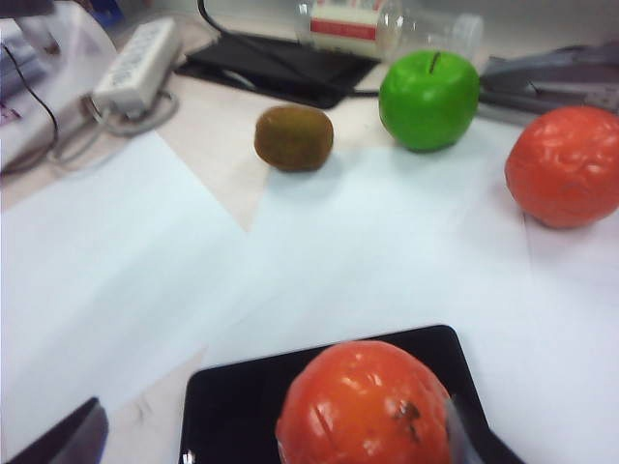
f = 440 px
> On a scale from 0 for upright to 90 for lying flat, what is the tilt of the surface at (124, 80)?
87 degrees
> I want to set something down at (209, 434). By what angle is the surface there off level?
2 degrees
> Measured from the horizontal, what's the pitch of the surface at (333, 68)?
0 degrees
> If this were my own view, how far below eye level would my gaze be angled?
47 degrees
